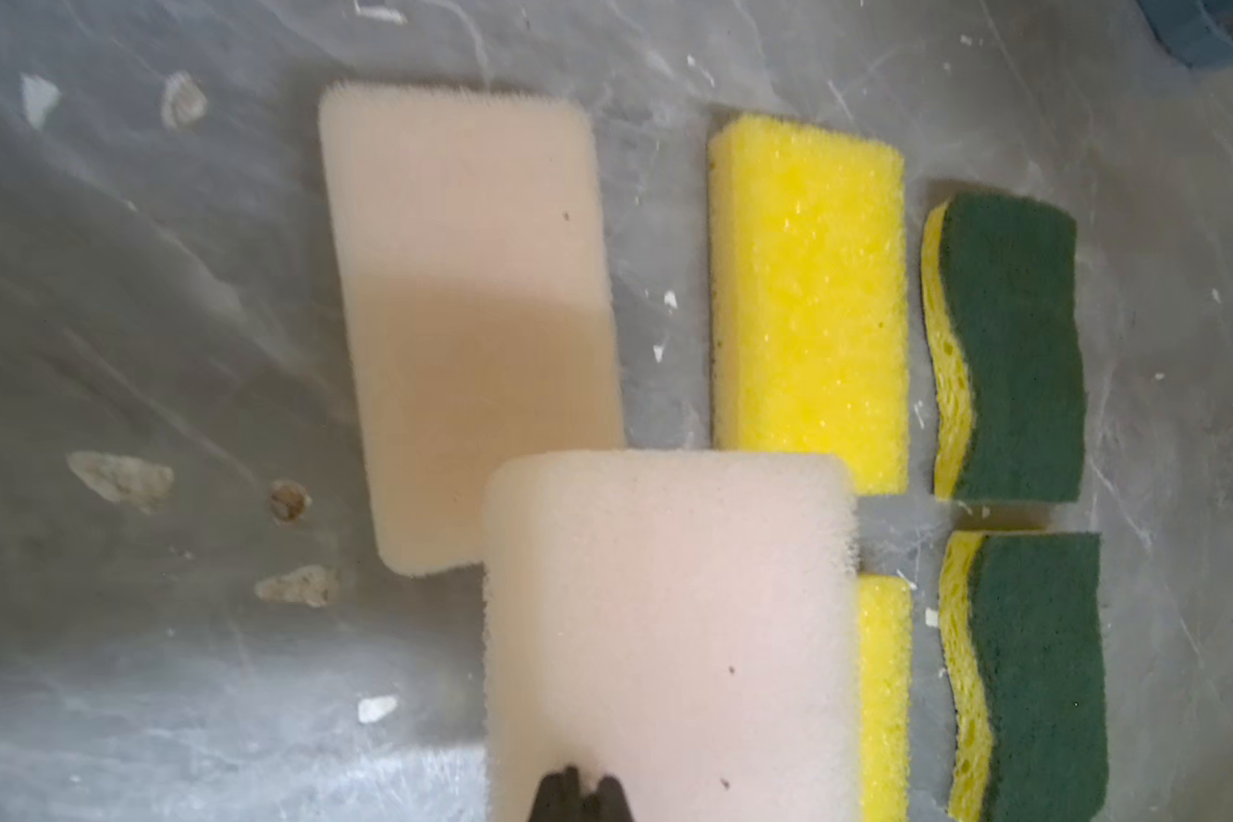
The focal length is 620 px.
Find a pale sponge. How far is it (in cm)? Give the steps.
Location: (462, 185)
Edge pixels: (348, 333), (610, 303)
Size in pixels = √((610 − 348)² + (333 − 303)²) = 264 px
Real size ≈ 7.0 cm
Distance from the camera = focal length × real size / size in pixels = 620 × 7.0 / 264 = 16.4 cm
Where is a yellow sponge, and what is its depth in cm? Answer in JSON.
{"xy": [807, 189], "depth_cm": 20.4}
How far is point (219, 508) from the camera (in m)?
0.159
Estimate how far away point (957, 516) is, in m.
0.259
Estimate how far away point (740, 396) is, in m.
0.200
